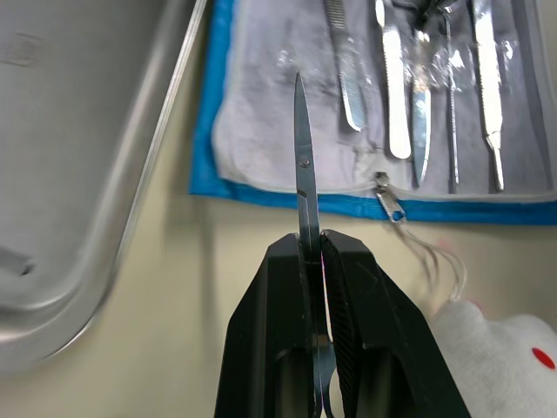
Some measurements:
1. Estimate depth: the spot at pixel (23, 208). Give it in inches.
6.7 inches
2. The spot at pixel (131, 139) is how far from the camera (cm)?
17.1 centimeters
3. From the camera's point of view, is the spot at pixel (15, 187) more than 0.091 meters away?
Yes
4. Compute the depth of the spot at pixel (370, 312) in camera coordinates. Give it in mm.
65 millimeters
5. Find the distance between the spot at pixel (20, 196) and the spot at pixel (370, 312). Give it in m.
0.184 meters
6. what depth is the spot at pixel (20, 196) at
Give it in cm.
17.1 centimeters
